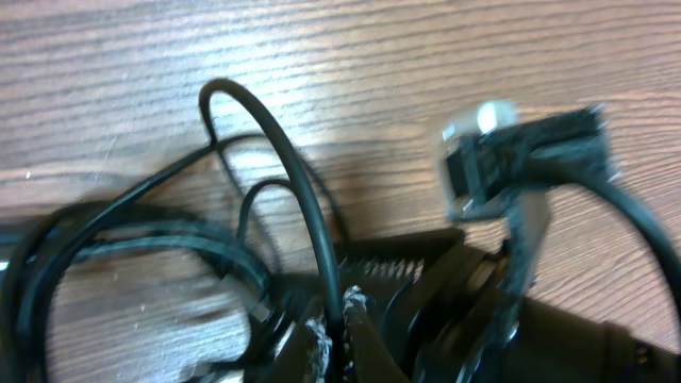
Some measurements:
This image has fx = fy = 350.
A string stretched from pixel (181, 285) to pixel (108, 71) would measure 12.2 cm.
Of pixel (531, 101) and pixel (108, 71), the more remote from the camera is pixel (531, 101).
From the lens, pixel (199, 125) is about 19.6 cm away.
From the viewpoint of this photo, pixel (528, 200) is 10.9 cm away.
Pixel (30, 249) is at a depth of 16.8 cm.
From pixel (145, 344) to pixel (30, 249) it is 7.6 cm.
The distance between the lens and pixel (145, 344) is 19.3 cm.
